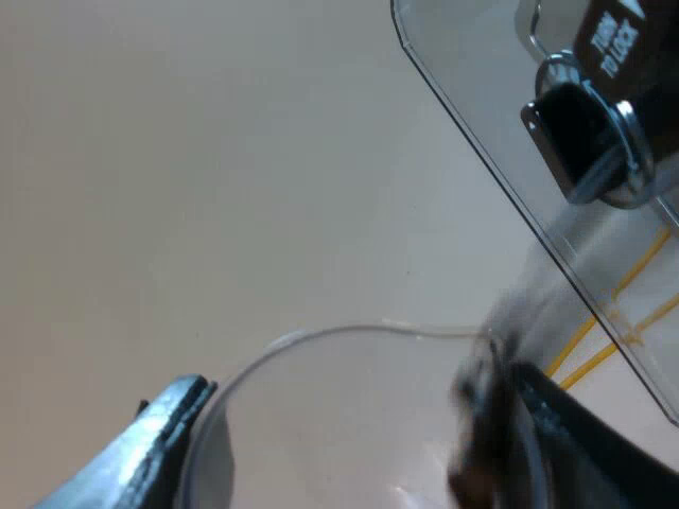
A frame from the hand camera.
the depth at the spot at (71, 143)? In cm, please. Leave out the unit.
69.9
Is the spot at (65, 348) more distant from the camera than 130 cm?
No.
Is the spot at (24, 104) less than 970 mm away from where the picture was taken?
Yes.
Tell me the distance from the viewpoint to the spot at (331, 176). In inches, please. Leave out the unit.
29.9
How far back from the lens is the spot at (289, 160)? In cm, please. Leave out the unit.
74.6
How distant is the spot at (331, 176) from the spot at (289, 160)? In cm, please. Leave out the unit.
5.3
